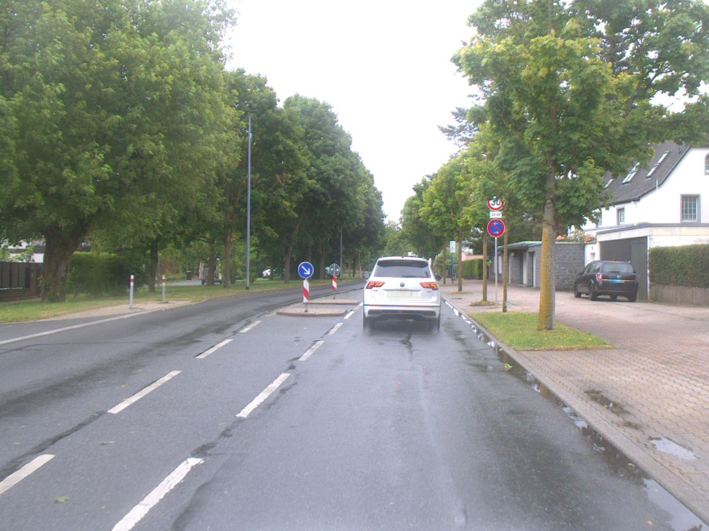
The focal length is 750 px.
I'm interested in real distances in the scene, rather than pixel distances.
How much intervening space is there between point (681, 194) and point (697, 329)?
3461 centimetres

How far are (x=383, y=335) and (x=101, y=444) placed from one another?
33.2 ft

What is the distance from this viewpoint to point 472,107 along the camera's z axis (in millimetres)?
16511

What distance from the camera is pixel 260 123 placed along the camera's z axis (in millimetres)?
41308

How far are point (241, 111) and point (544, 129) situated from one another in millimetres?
27288

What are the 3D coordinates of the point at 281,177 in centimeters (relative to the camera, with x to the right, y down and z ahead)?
(-399, -458, 4134)

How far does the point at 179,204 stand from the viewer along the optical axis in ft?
110

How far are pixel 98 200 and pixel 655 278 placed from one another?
2108cm

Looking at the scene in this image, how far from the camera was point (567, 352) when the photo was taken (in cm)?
1243

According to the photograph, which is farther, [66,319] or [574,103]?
[66,319]

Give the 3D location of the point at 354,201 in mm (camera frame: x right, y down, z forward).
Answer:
(42, -4726, 58097)

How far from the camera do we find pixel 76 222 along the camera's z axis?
3052cm

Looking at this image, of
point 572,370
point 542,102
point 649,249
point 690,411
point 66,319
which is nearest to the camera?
point 690,411

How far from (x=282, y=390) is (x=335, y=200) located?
42.9 meters

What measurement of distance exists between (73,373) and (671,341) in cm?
992

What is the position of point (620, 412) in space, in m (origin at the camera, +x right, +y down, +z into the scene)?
(2.69, 1.42, 7.47)

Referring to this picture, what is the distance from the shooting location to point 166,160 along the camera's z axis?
93.1ft

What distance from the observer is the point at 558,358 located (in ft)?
38.5

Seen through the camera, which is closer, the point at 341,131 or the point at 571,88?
the point at 571,88

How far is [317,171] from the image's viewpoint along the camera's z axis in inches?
1910

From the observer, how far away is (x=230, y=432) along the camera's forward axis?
22.3ft

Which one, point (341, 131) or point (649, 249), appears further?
point (341, 131)

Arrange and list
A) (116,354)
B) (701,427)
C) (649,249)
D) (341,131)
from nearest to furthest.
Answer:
(701,427) → (116,354) → (649,249) → (341,131)
